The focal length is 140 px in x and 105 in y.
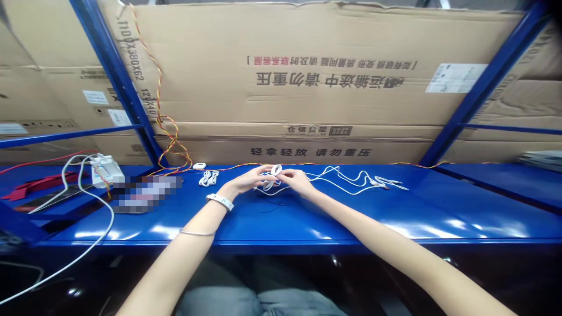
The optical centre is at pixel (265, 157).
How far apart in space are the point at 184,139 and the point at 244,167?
27.7 cm

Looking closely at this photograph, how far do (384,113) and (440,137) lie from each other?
30.0 cm

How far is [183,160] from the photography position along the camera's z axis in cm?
58.9

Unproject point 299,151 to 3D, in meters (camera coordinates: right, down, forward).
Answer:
(0.139, -0.034, 0.564)

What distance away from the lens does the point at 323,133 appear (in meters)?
0.511

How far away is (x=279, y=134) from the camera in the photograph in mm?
512

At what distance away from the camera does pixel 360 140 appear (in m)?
0.544

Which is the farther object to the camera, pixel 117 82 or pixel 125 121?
pixel 125 121

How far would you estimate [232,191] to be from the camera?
318 millimetres

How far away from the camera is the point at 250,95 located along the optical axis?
438mm

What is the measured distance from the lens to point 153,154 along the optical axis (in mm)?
564

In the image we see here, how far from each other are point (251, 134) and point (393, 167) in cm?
64.1

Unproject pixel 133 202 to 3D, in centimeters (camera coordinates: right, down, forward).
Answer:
(-34.9, 15.8, 37.0)

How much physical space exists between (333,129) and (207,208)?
505mm

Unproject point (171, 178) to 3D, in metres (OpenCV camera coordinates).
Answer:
(-0.310, 0.094, 0.464)

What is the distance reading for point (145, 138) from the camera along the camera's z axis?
52.5 cm

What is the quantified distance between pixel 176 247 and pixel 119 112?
0.630 m

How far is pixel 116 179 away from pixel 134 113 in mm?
300

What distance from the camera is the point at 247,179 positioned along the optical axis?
33.7 centimetres
